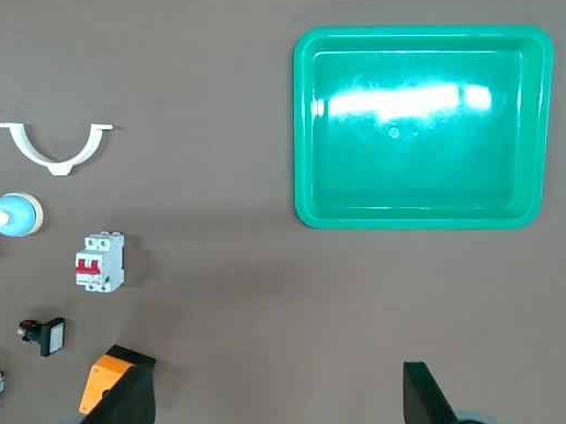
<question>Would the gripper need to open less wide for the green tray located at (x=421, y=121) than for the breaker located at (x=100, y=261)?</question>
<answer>No</answer>
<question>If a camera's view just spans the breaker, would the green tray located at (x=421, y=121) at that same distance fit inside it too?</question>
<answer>No</answer>
